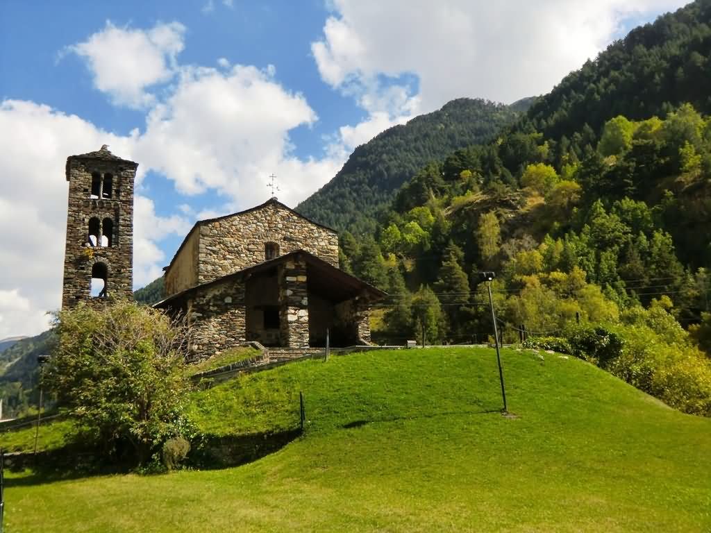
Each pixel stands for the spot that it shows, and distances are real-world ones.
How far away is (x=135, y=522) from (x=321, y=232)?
25625 mm

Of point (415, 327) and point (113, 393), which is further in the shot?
point (415, 327)

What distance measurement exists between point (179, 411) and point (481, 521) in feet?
36.0

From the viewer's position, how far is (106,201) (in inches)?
1387

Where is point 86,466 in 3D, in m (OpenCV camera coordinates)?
(-8.80, 6.53, 17.75)

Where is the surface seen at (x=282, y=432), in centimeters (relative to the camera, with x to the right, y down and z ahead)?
(-230, 522, 1703)

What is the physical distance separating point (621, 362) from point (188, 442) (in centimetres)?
2214

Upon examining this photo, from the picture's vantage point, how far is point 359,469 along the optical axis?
14047mm

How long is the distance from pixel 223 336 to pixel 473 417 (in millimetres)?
13493

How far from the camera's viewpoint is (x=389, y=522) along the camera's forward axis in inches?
414

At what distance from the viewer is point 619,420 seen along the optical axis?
1761 cm

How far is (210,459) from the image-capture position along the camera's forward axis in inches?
668

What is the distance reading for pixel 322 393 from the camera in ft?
62.5

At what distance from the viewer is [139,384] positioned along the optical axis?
16719mm

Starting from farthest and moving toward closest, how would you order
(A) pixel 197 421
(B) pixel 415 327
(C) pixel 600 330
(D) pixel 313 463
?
(B) pixel 415 327 → (C) pixel 600 330 → (A) pixel 197 421 → (D) pixel 313 463

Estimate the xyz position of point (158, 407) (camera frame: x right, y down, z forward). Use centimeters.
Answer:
(-621, 446, 1712)

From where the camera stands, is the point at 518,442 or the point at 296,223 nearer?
the point at 518,442

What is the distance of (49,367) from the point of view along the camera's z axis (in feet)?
75.2

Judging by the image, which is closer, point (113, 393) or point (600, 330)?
point (113, 393)

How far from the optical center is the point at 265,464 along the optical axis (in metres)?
15.5

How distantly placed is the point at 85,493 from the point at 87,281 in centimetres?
2152

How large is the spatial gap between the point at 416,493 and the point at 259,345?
1429 cm

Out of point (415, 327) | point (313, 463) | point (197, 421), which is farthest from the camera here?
point (415, 327)
